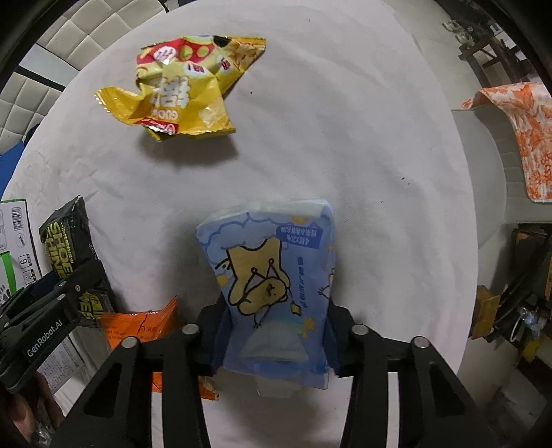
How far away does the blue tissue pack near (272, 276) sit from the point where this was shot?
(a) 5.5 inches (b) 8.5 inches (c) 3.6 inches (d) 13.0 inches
c

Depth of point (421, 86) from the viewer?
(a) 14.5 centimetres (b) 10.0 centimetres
b

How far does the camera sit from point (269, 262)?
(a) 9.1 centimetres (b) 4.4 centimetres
a

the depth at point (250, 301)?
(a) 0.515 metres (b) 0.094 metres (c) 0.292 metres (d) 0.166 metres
b

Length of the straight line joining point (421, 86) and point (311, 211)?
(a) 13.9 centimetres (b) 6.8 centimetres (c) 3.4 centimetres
a

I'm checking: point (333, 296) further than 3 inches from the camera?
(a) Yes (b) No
a

